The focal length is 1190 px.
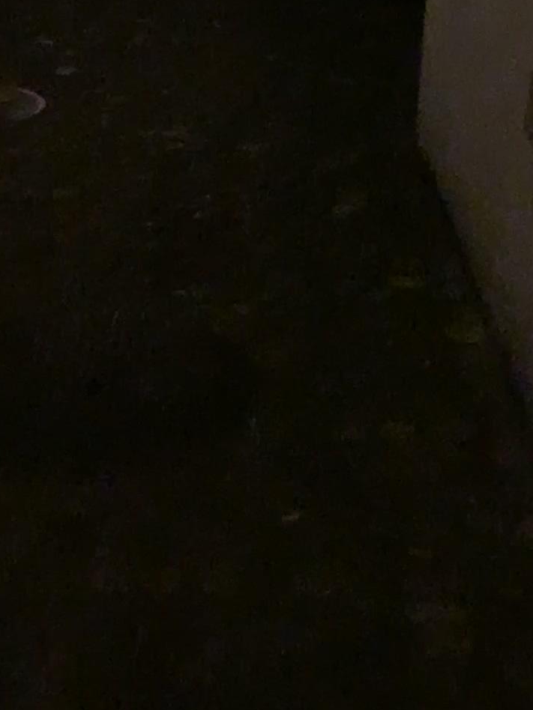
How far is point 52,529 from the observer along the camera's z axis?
7.19 feet

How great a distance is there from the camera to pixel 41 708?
1796 millimetres

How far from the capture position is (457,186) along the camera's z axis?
3.16 meters

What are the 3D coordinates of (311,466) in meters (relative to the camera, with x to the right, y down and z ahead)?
(0.09, 0.22, 2.38)

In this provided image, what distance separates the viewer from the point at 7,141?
4.06 meters

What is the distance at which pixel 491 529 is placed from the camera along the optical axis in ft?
7.22

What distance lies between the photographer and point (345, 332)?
9.38ft

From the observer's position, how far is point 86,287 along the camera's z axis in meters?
3.04

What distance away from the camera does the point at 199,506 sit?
2.26 meters

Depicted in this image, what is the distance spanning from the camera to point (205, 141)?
412 cm
